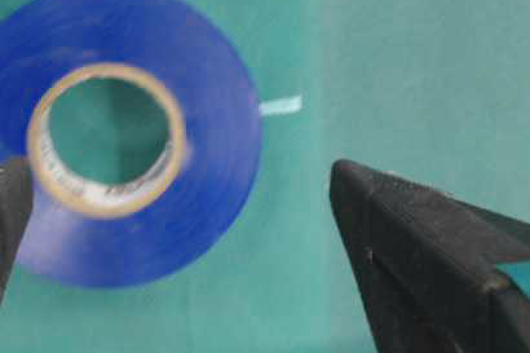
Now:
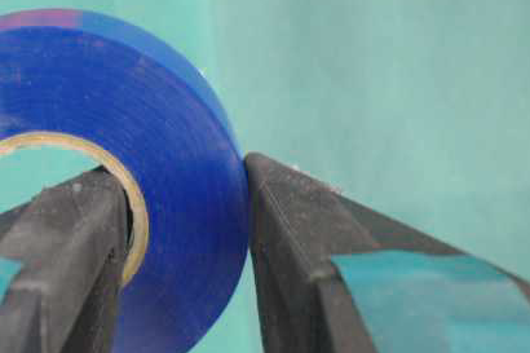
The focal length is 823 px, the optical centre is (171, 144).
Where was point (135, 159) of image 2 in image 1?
moved
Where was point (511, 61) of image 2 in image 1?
out of view
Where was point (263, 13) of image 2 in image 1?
[396, 8]
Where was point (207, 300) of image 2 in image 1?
moved
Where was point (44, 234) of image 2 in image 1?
on the gripper
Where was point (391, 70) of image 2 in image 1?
out of view
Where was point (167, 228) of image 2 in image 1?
moved
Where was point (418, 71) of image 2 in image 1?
out of view
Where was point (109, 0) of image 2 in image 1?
out of view
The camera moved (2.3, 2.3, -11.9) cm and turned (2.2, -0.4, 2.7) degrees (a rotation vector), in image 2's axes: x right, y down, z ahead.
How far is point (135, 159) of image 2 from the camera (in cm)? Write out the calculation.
In image 1: it moved, so can't triangulate
Estimated depth ≈ 14.6 cm
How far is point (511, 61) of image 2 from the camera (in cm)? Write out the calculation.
In image 1: out of view, so can't triangulate
Estimated depth ≈ 35.6 cm
